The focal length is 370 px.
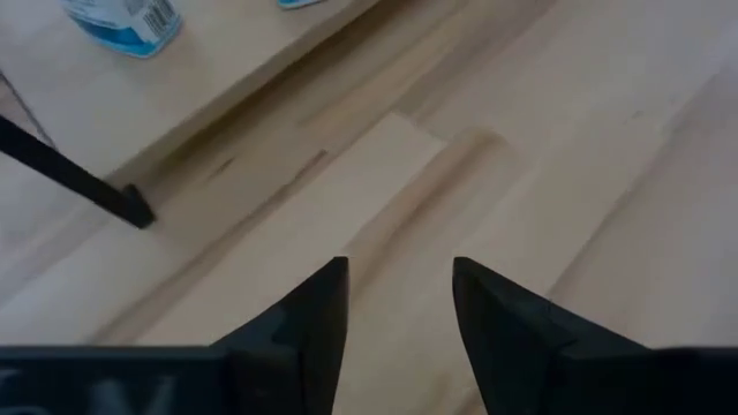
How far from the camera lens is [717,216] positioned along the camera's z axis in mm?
199

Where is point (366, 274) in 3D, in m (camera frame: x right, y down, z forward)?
(-0.003, 0.034, 0.198)

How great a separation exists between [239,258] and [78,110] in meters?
0.115

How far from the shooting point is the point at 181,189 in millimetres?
224

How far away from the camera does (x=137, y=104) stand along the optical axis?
19.4 centimetres

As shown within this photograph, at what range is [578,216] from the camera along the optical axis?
204mm

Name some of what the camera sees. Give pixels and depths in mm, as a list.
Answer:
- blue-labelled white bottle (125, 22): 184 mm

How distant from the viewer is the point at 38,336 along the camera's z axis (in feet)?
0.644

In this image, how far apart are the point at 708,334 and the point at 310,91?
0.834ft

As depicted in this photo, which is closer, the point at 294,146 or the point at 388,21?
the point at 294,146

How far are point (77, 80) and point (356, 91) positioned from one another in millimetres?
158

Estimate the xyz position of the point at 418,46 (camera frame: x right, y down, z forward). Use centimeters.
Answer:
(3.2, -11.4, 25.6)

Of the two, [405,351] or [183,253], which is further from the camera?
[183,253]

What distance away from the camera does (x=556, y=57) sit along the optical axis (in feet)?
0.809

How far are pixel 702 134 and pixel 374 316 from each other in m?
0.220

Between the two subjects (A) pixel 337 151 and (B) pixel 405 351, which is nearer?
(B) pixel 405 351

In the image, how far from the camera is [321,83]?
0.249 m

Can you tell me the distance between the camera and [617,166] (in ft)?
0.700
